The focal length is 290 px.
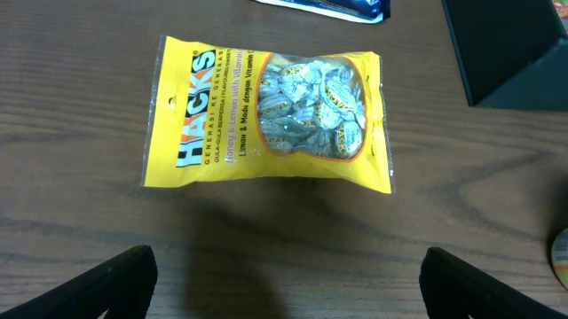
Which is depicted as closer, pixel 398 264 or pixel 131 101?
pixel 398 264

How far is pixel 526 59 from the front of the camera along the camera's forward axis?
189 mm

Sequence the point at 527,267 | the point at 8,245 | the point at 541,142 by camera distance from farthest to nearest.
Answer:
the point at 541,142 → the point at 527,267 → the point at 8,245

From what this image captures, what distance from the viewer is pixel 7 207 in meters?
0.18

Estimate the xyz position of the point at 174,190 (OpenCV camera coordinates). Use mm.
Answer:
(-77, 21, 198)

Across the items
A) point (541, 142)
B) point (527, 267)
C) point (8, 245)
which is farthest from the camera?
point (541, 142)

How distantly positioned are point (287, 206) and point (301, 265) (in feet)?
0.13

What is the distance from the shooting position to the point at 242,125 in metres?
0.18

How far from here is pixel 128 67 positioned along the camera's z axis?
0.23 meters

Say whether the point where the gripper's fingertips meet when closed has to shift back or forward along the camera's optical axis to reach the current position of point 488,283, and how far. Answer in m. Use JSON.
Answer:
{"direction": "back", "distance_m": 0.027}

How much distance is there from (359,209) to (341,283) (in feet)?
0.17

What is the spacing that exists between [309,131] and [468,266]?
0.415 feet

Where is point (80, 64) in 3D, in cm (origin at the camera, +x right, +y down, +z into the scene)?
(-16.3, -7.6, 22.6)

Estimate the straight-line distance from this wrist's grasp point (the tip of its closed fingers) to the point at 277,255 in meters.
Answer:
0.10

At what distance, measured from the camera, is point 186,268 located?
0.598ft

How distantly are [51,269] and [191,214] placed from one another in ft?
0.29

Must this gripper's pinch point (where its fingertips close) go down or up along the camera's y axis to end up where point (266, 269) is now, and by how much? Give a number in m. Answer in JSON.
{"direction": "down", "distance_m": 0.037}

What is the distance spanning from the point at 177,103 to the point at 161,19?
100 millimetres

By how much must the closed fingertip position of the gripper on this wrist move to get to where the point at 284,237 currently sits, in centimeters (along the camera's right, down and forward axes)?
(0.0, 1.9, 9.9)

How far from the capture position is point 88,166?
0.20 m

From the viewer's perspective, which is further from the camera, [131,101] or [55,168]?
[131,101]

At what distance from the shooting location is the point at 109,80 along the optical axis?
0.22 m

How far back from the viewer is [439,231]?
0.20 meters

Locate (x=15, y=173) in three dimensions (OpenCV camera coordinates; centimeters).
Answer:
(-18.3, 0.9, 19.3)

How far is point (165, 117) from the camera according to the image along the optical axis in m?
0.20

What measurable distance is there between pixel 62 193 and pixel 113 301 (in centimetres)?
15.7

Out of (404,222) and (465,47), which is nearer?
(404,222)
